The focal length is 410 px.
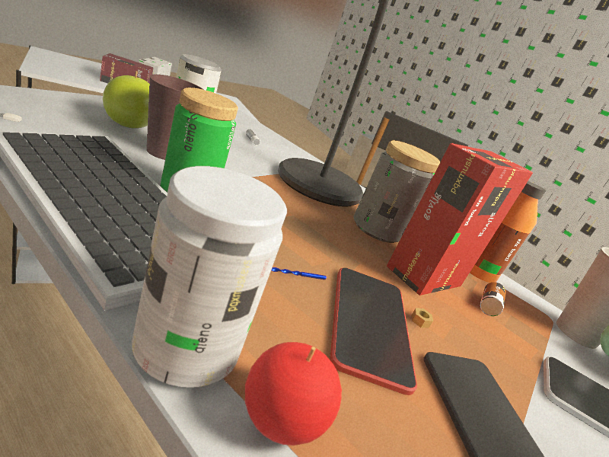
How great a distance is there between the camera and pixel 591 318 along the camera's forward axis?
0.50 meters

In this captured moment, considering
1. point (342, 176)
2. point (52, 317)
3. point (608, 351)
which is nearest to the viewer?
point (608, 351)

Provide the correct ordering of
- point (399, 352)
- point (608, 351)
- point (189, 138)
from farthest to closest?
1. point (608, 351)
2. point (189, 138)
3. point (399, 352)

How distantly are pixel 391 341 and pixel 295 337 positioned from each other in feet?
0.30

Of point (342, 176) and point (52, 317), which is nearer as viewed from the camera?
point (342, 176)

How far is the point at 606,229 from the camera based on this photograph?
2304mm

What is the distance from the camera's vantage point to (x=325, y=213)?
1.978 ft

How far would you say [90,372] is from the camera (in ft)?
3.97

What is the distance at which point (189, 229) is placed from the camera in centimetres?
21.9

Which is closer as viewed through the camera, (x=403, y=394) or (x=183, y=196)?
(x=183, y=196)

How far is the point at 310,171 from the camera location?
69.0cm

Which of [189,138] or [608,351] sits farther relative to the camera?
[608,351]

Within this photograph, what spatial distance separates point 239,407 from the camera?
272 mm

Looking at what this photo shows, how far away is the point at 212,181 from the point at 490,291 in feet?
1.33

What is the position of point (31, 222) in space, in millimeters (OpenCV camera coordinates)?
(-245, -6, 365)

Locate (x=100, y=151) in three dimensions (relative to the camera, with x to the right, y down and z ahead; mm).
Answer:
(-247, -93, 491)

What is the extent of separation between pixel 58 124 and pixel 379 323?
1.641ft

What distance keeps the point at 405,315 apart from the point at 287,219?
0.20 m

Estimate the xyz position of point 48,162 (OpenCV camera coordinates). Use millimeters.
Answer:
(-269, -69, 427)

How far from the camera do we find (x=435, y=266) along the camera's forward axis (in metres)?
0.47

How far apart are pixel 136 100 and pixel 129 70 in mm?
768

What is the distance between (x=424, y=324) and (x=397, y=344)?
0.212 ft

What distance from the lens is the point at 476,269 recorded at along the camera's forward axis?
587 mm
